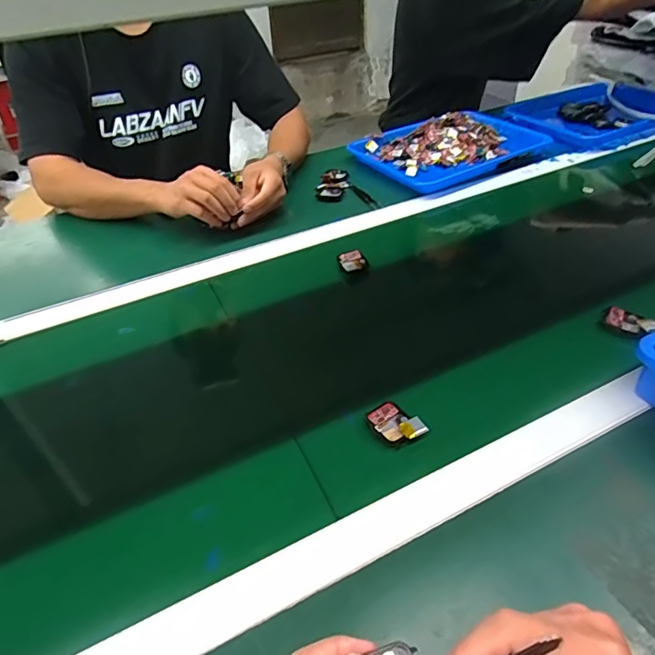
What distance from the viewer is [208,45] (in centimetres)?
88.8

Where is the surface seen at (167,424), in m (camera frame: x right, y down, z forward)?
(-0.355, 0.216, 1.084)

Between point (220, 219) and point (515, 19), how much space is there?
0.731m

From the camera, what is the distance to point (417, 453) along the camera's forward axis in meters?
0.445

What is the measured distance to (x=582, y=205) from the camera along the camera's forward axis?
4.097ft

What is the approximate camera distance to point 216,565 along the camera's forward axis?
385 millimetres

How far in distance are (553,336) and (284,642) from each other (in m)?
0.467

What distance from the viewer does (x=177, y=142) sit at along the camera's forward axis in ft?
3.103

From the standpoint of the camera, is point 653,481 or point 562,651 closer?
point 562,651

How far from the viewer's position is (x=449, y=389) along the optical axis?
76.0 cm

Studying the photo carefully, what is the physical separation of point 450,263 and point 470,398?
0.789 m

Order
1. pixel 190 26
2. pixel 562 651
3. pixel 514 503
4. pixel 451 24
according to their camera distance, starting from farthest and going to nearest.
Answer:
1. pixel 451 24
2. pixel 190 26
3. pixel 514 503
4. pixel 562 651

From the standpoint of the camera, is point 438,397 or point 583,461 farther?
point 438,397

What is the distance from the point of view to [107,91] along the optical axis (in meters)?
0.851

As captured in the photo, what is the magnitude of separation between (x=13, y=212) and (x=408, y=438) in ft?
7.014

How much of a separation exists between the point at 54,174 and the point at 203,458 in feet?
2.138

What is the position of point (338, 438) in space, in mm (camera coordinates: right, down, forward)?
(11, 105, 462)

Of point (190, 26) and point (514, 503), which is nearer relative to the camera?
point (514, 503)

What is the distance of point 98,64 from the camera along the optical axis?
0.830m

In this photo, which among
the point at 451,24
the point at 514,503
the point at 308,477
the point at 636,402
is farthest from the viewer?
the point at 451,24

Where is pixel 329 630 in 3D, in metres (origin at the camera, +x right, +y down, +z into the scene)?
(0.002, 0.215, 0.346)

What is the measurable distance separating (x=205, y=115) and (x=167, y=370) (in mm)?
544

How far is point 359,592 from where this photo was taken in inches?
14.27
